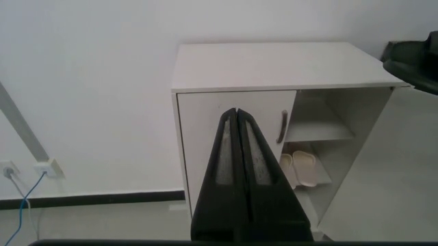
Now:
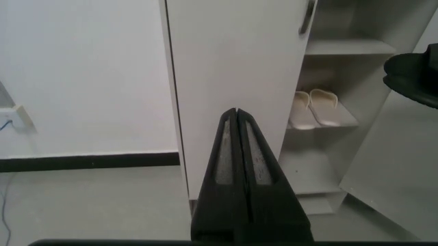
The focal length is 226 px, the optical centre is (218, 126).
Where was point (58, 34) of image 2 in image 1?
[88, 110]
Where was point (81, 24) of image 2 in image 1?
[108, 103]
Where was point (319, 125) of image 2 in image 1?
[300, 184]
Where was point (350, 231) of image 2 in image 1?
out of view
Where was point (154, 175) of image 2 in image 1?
[163, 209]
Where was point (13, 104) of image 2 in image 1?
[48, 158]
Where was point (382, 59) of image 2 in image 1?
[347, 140]
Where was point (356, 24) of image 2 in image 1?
[330, 101]
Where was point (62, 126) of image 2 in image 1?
[87, 172]
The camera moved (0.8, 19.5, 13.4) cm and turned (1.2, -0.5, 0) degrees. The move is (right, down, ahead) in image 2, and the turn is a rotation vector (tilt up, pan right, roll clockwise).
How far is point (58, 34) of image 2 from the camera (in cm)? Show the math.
Match in image 1: (88, 110)
Lens distortion: small
With the camera's turn undone = (88, 110) rotated by (-1.2, 0.5, 0) degrees = (91, 115)
Shift in y = 115 - 34 = 81 px
Pixels from centre = 115 - 126 = -11 px
Depth = (focal length * move down - pixels from centre * move ahead) / shift = (226 * 19.5 - (-11) * 13.4) / 81 = (4407 - (-147.4)) / 81 = 4554.4 / 81 = 56.2 cm
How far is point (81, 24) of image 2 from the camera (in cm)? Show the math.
Match in image 1: (108, 103)
Lens distortion: small
With the camera's turn undone = (108, 103) rotated by (-1.2, 0.5, 0) degrees = (111, 108)
Shift in y = 108 - 24 = 84 px
Pixels from centre = 108 - 126 = -18 px
Depth = (focal length * move down - pixels from centre * move ahead) / shift = (226 * 19.5 - (-18) * 13.4) / 84 = (4407 - (-241.2)) / 84 = 4648.2 / 84 = 55.3 cm
